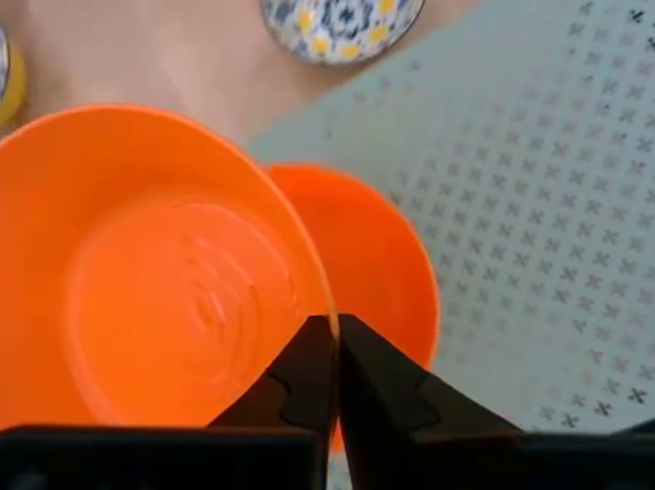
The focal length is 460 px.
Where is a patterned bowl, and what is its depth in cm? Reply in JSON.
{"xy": [335, 33], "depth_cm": 37.7}
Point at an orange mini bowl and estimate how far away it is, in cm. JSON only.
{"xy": [123, 286], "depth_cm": 14.8}
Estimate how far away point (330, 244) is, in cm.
19.8
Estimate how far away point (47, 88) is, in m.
0.45
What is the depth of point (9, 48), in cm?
40.5
